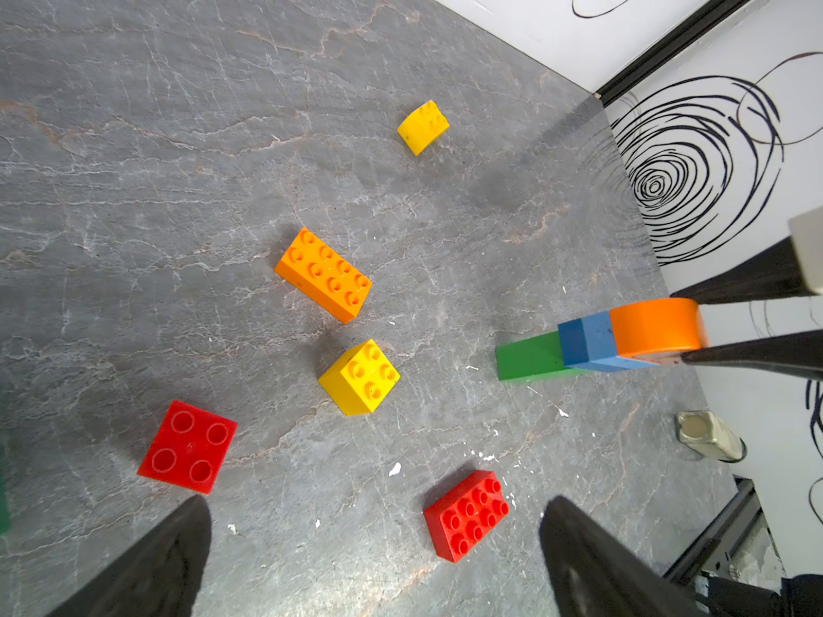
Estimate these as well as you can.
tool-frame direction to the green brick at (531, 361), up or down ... Down.
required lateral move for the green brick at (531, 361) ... Right.
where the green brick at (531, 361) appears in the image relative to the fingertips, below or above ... Above.
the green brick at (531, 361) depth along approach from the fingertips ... 18.8 cm.
